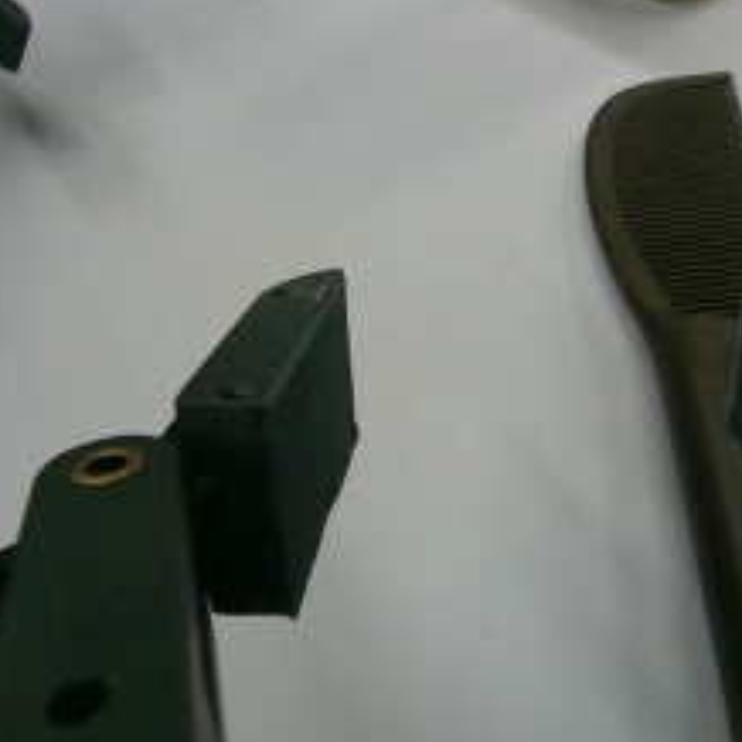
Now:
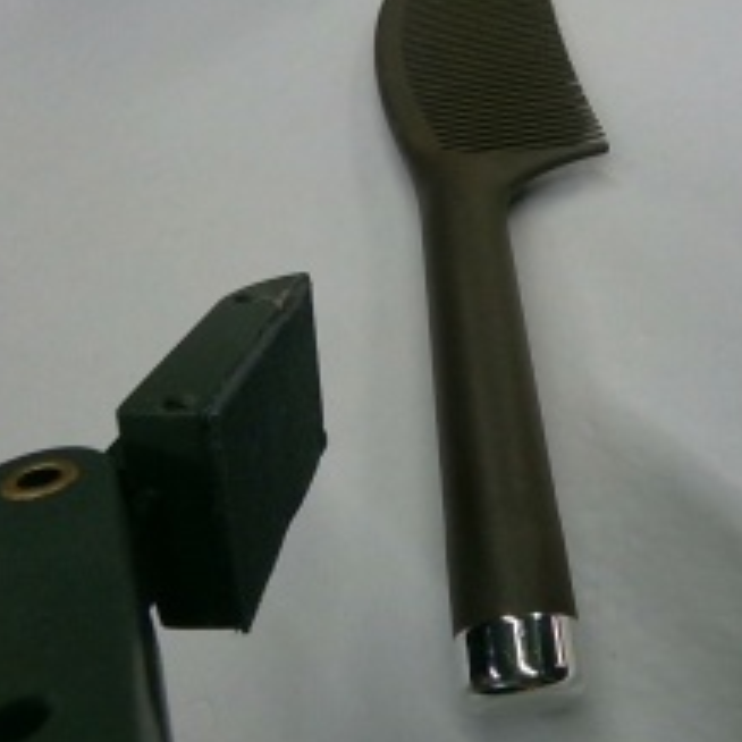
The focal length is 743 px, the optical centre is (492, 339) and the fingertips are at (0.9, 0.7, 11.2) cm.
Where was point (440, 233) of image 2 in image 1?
[680, 400]
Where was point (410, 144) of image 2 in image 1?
[634, 295]
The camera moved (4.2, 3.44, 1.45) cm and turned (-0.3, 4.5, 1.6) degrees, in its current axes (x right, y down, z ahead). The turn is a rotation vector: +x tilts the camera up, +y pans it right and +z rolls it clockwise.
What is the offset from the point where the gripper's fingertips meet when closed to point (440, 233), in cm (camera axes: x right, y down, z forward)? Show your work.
In image 1: (680, 400)
Lens distortion: small
With the camera's turn undone = (680, 400) rotated by (0.3, -4.5, -1.6) degrees = (620, 391)
Parallax in x = 620 - 440 = 180 px
Pixels from centre = 620 - 492 = 128 px
Depth = (focal length × move right - pixels from centre × move ahead) / parallax = (743 × 4.2 - 128 × 1.45) / 180 = (3120.6 - 185.6) / 180 = 2935 / 180 = 16.3 cm
Right of the camera = (x - centre x) × depth / focal length = (440 - 492) × 16.3 / 743 = -1.1 cm
Down from the camera = (y - centre y) × depth / focal length = (233 - 339) × 16.3 / 743 = -2.3 cm
From the fingertips = (right, down, depth) - fingertips = (-1.1, -2.3, 16.3) - (0.9, 0.7, 11.2) = (-2.0, -3.0, 5.1) cm
Would the fingertips close on that exact spot? no
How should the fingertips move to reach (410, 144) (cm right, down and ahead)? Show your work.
In image 1: (634, 295)
Lens distortion: small
With the camera's turn undone = (634, 295) rotated by (0.3, -4.5, -1.6) degrees = (573, 289)
Parallax in x = 573 - 410 = 163 px
Pixels from centre = 573 - 492 = 81 px
Depth = (focal length × move right - pixels from centre × move ahead) / parallax = (743 × 4.2 - 81 × 1.45) / 163 = (3120.6 - 117.45) / 163 = 3003.15 / 163 = 18.4 cm
Right of the camera = (x - centre x) × depth / focal length = (410 - 492) × 18.4 / 743 = -2.0 cm
Down from the camera = (y - centre y) × depth / focal length = (144 - 339) × 18.4 / 743 = -4.8 cm
From the fingertips = (right, down, depth) - fingertips = (-2.0, -4.8, 18.4) - (0.9, 0.7, 11.2) = (-2.9, -5.5, 7.2) cm
Would the fingertips close on that exact spot? no
